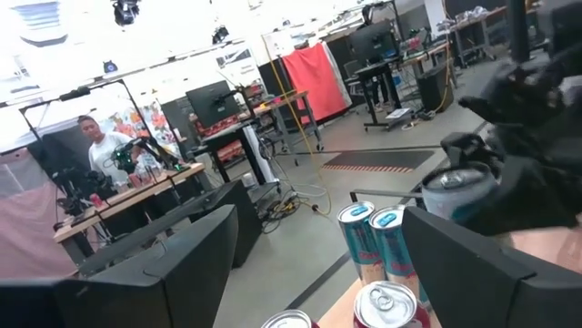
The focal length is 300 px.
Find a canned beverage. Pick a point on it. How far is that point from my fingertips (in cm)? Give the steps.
Where the fingertips would meet: at (320, 218), depth ≈ 11.0 cm
Canned beverage: at (386, 308), depth ≈ 24.5 cm
Ahead = object depth - fingertip depth = 24.5 - 11.0 = 13.5 cm
Right of the fingertips ≈ 6.8 cm
Down from the fingertips ≈ 9.9 cm
Total distance = sqrt(ahead^2 + right^2 + down^2) = sqrt(13.5^2 + 6.8^2 + 9.9^2) = 18.1 cm
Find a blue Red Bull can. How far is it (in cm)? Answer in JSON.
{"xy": [386, 218], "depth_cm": 35.4}
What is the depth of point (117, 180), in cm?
271.1
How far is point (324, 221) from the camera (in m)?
2.565
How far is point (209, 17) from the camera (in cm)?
476.9
